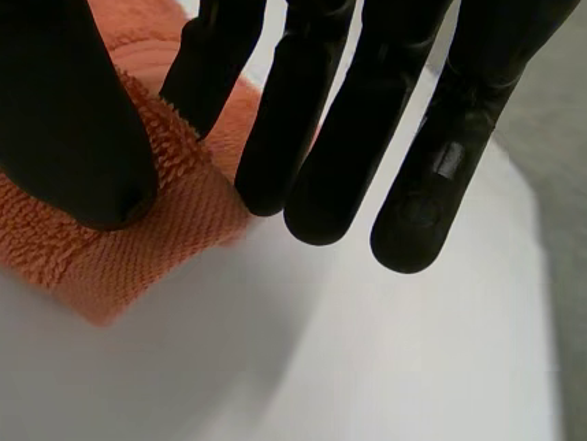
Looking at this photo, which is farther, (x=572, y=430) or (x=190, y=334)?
(x=572, y=430)

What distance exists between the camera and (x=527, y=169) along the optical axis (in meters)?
0.637

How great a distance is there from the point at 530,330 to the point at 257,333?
0.237 m

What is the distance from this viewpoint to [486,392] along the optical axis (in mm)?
261

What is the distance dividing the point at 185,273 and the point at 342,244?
9.7 cm

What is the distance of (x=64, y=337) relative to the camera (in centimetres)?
12.8

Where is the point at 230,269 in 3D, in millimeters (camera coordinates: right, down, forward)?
(-22, 17, 185)

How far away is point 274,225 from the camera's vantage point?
21.9 cm

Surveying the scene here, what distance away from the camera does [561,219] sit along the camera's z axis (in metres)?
0.647

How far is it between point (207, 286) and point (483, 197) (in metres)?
0.339

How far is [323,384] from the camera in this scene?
0.609ft

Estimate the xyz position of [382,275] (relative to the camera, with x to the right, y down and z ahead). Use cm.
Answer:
(4.1, 2.6, 25.7)

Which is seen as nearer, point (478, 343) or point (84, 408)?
point (84, 408)

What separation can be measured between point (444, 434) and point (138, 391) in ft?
0.451

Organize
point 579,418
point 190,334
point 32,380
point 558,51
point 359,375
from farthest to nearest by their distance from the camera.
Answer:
point 579,418 > point 558,51 > point 359,375 > point 190,334 > point 32,380

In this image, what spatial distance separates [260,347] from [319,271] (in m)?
0.056

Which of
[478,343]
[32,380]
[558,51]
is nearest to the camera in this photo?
[32,380]

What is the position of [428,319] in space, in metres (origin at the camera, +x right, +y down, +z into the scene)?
(0.064, 0.048, 0.263)

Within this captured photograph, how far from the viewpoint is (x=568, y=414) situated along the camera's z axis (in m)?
0.748

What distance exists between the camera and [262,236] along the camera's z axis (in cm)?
20.9

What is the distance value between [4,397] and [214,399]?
5.8 centimetres

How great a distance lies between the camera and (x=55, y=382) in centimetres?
12.1
